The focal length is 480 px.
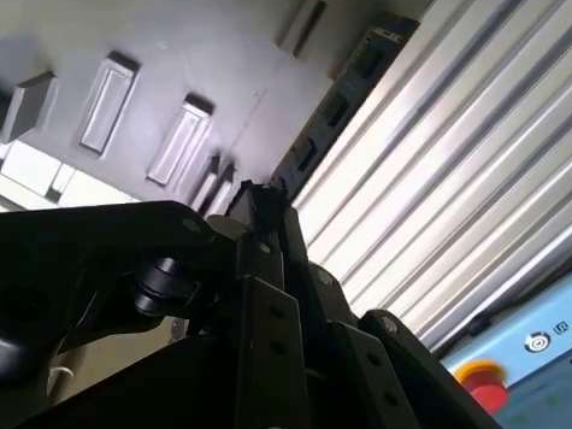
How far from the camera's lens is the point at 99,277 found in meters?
0.087

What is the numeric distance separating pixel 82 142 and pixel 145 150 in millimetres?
36

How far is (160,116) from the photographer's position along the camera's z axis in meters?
0.275

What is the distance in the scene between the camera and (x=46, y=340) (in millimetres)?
65

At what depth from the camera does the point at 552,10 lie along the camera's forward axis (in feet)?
0.897

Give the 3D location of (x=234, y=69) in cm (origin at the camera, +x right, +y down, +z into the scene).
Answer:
(-2.9, -8.1, 26.8)

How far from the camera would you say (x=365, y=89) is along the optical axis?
13.9 cm

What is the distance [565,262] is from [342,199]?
16.8 centimetres

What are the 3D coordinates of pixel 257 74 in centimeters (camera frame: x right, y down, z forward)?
(-1.7, -7.8, 27.0)

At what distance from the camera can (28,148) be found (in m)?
0.285

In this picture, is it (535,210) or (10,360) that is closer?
(10,360)

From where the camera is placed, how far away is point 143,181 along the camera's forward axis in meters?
0.290

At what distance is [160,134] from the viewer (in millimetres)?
279

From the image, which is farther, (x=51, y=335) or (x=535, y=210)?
(x=535, y=210)

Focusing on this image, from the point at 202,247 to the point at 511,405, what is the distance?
348 millimetres

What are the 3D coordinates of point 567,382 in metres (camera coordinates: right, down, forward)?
(0.206, 0.123, 0.356)

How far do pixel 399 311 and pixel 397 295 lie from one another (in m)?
0.014

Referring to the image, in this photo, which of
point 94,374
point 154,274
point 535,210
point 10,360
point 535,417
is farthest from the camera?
point 94,374

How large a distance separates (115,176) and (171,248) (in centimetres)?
21.1

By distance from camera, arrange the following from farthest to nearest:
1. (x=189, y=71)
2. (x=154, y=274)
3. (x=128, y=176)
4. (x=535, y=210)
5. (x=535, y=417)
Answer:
1. (x=535, y=417)
2. (x=535, y=210)
3. (x=128, y=176)
4. (x=189, y=71)
5. (x=154, y=274)

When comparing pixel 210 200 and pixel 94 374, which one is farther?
pixel 94 374

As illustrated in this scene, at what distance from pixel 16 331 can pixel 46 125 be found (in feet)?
0.800

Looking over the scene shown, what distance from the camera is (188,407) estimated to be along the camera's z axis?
0.230 feet
